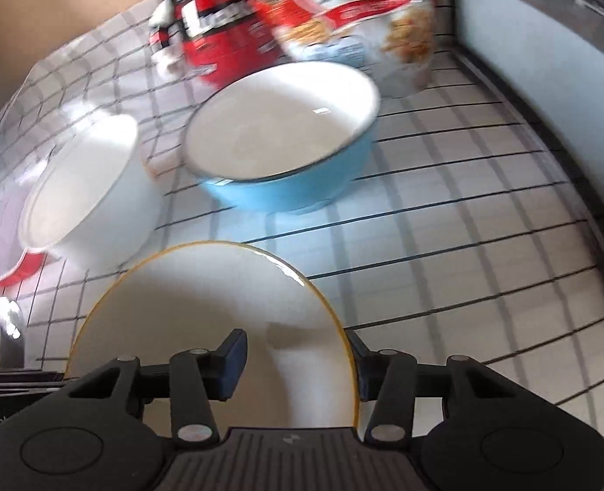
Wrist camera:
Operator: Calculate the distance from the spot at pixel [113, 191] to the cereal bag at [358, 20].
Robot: About 247 mm
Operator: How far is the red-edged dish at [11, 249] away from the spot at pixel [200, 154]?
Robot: About 356 mm
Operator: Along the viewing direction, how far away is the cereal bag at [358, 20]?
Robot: About 237 mm
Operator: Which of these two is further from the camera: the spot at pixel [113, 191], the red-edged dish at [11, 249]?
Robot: The red-edged dish at [11, 249]
